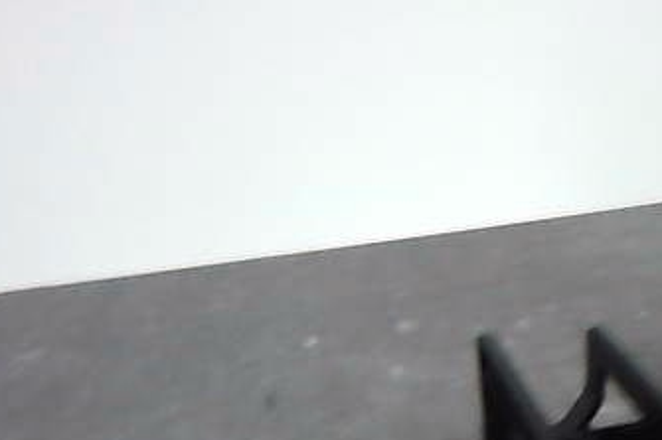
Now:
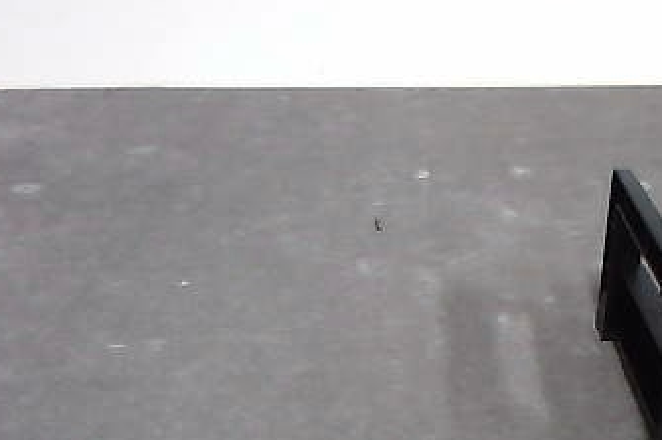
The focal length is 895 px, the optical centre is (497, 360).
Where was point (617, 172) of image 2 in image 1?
[481, 338]
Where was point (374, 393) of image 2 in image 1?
out of view
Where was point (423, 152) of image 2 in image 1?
[311, 319]
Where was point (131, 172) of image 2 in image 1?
[20, 381]
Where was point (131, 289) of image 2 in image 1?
out of view
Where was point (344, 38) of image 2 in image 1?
[226, 217]
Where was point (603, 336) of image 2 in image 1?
out of view
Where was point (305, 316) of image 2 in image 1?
out of view
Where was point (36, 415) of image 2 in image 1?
out of view
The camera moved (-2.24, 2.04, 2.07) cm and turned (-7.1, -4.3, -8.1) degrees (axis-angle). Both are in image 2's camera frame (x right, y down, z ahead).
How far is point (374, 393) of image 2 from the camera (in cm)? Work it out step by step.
Match in image 1: out of view, so can't triangulate
Depth by eye ~ 36.8 cm
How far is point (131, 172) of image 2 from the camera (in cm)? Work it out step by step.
Match in image 1: (20, 381)
Lens distortion: small
Corrected for the turn = (20, 381) rotated by (7.1, 4.3, 8.1) degrees = (108, 210)
Parallax in y = 210 - 172 = 38 px
Pixels from centre = 210 - 360 = -150 px
Depth = (focal length * move down - pixels from centre * move ahead) / parallax = (895 * 2.04 - (-150) * 2.07) / 38 = (1825.8 - (-310.5)) / 38 = 2136.3 / 38 = 56.2 cm
